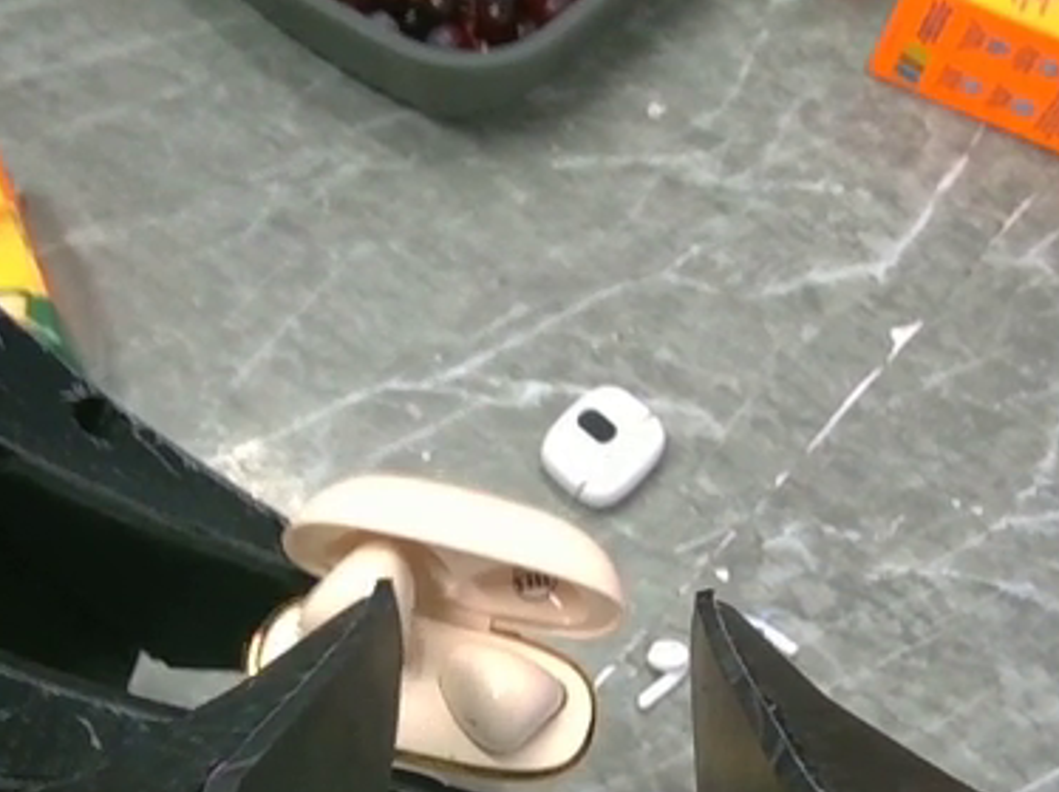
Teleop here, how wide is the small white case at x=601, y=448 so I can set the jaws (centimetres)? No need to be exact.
5 centimetres
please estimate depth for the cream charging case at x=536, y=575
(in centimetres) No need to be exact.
Roughly 17 centimetres from the viewpoint.
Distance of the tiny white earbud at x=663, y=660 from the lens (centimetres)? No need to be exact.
Close to 47 centimetres.
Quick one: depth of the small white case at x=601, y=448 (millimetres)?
That's 488 millimetres.
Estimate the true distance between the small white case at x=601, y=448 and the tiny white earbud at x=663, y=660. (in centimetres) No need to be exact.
Just about 10 centimetres.
